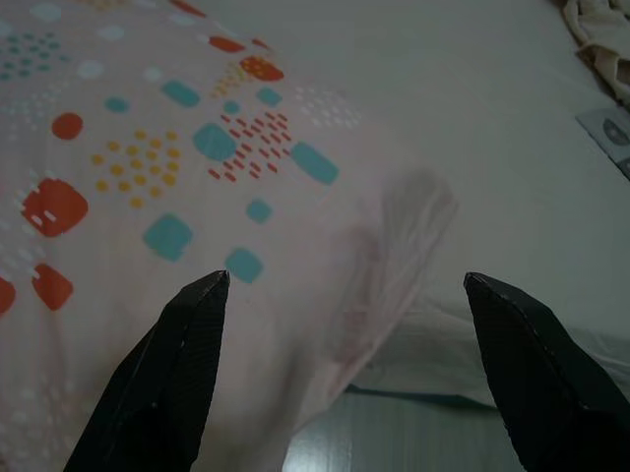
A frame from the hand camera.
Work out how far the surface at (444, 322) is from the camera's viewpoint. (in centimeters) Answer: 41.3 centimeters.
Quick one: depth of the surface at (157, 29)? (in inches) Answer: 13.1 inches.
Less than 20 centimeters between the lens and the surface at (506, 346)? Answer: Yes.
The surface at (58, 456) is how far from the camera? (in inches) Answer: 9.1 inches.
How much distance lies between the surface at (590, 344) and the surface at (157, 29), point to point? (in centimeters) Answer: 53.9 centimeters.
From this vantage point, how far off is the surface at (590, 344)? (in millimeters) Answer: 446 millimeters.
